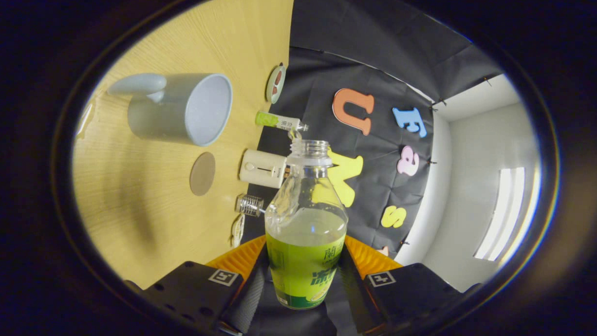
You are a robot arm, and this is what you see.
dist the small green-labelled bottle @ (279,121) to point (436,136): 1.418 m.
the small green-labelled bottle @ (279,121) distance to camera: 0.569 m.
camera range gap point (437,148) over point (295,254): 0.928 m.
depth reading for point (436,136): 0.999 m.
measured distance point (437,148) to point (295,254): 1.619 m.
